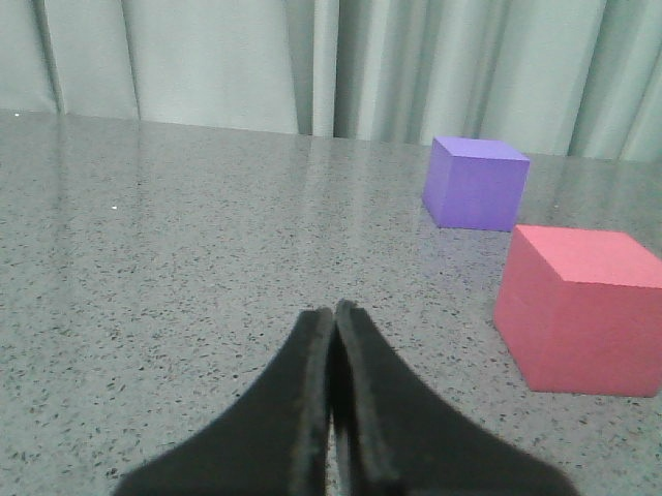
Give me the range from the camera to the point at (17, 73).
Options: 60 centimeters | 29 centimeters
60 centimeters
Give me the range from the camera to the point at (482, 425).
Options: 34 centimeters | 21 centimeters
21 centimeters
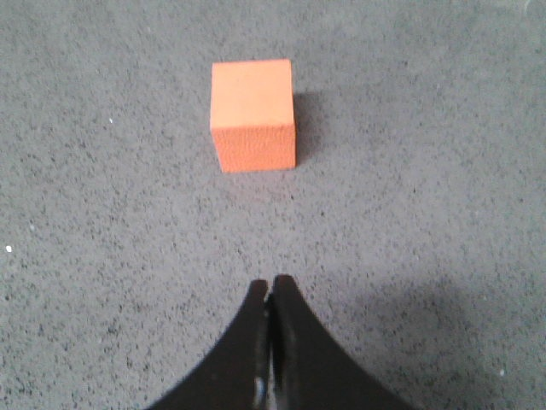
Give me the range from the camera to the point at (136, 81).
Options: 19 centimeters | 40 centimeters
40 centimeters
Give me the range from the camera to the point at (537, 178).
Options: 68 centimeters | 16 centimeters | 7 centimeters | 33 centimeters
33 centimeters
